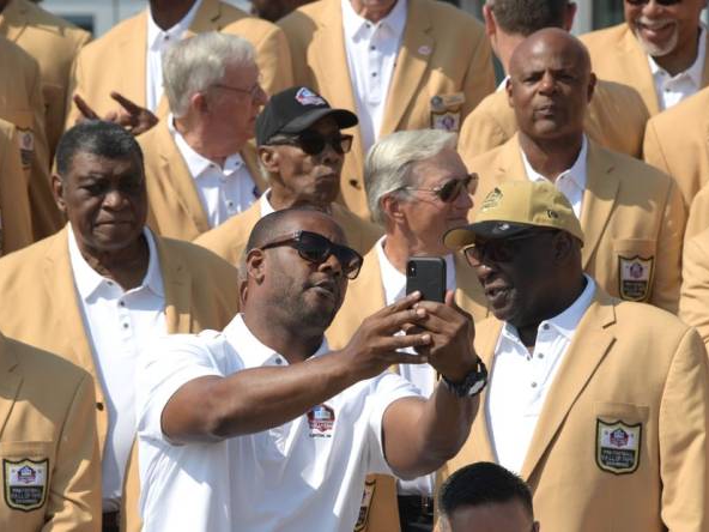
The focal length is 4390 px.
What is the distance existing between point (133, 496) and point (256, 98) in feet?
13.2

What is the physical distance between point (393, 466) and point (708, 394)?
6.77 ft

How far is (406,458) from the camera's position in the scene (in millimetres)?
12330

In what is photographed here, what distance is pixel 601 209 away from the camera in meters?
17.6

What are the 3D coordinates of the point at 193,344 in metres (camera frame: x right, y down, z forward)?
(-0.47, 0.23, 12.74)

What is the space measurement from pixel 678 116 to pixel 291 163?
2.27m

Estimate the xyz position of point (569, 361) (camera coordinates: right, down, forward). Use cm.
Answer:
(71, 32, 1454)

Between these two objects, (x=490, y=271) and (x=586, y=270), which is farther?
(x=586, y=270)

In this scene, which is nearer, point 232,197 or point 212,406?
point 212,406

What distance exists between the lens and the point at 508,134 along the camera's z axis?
64.5 feet

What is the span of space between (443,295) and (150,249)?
5887mm

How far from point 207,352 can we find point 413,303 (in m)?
1.70

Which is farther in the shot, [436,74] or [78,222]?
[436,74]

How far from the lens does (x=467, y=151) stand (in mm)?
19740

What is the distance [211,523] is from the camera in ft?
40.6

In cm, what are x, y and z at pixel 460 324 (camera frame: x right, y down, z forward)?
(27, 15, 1116)

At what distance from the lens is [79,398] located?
15.3m

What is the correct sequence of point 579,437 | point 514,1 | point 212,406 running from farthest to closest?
1. point 514,1
2. point 579,437
3. point 212,406

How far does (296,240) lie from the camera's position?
42.5 ft

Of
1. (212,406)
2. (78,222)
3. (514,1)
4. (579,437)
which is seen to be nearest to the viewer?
(212,406)

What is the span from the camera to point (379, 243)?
16.9 meters

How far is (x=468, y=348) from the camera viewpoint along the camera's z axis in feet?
37.0

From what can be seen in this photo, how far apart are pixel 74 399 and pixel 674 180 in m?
3.99
